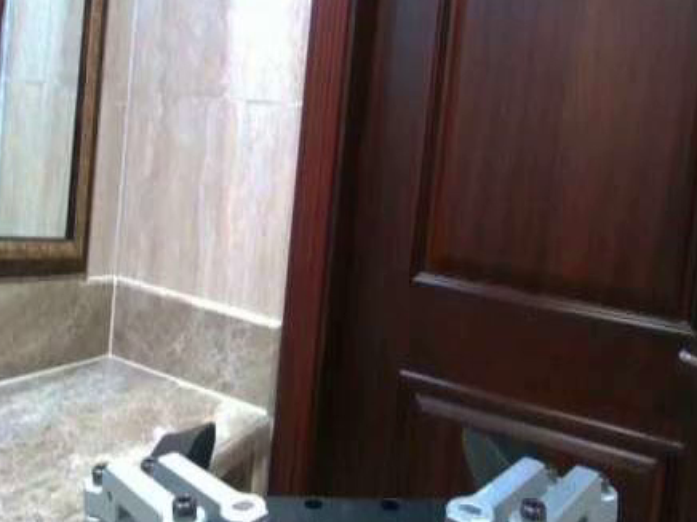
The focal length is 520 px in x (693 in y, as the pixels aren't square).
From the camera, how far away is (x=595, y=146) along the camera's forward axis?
0.842 m

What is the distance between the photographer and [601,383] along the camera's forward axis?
830 millimetres

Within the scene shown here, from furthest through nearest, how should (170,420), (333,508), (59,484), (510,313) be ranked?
1. (510,313)
2. (170,420)
3. (59,484)
4. (333,508)

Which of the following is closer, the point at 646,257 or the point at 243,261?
the point at 646,257

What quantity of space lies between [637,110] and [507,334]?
1.059ft

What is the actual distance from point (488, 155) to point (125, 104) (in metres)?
0.691

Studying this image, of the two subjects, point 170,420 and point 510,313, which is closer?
point 170,420

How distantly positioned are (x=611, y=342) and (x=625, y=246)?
0.113 meters

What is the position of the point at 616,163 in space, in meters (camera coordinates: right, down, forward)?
(0.414, -0.114, 0.833)

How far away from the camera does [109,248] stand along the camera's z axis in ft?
3.229

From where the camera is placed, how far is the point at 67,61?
1.035 meters

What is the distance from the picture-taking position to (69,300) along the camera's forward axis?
2.899 ft

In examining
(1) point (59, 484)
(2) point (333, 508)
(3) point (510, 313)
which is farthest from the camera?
(3) point (510, 313)

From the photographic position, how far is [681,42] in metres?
0.809

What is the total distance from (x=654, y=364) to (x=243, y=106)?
73.6 cm

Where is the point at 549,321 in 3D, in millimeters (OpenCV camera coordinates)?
(320, 72, 854)

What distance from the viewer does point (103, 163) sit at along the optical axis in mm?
972

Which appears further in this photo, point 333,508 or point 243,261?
point 243,261

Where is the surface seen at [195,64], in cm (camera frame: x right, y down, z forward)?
(-28.7, -27.8, 96.0)

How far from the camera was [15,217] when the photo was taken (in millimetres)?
1045

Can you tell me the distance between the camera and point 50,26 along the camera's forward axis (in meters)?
1.060

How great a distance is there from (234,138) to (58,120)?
40.2 centimetres

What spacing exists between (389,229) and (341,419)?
0.897 ft
